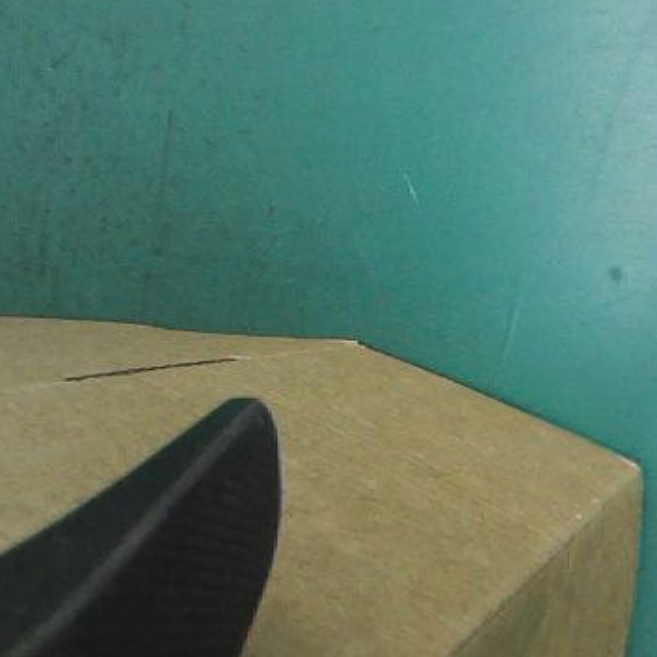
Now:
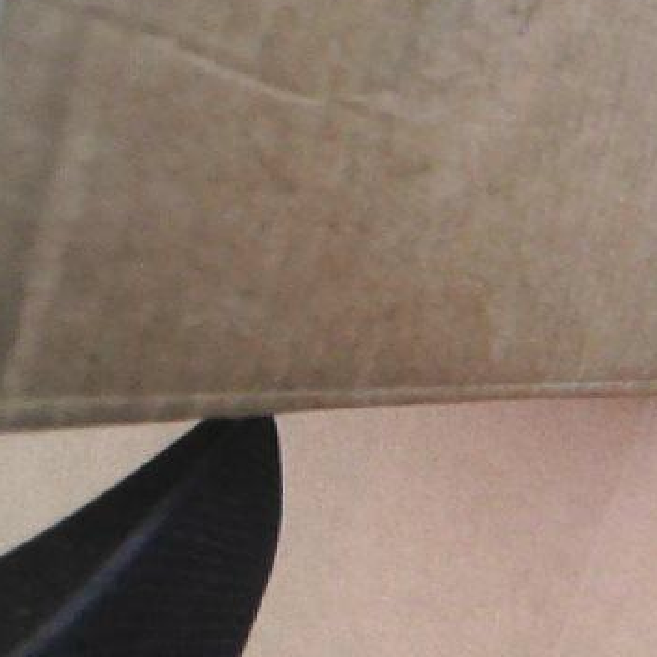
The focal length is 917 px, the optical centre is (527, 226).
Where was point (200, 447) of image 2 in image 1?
on the gripper
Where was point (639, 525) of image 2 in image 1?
out of view
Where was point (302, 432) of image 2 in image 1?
out of view
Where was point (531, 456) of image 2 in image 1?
out of view
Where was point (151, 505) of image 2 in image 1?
on the gripper
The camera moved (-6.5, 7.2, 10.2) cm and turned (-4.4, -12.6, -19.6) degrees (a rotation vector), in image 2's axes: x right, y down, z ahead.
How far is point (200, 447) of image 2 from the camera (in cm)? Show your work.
Match in image 1: it moves with the camera, so can't triangulate
Estimated depth ~ 10.2 cm
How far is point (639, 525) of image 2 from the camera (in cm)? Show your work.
Match in image 1: out of view, so can't triangulate
Estimated depth ~ 22.4 cm
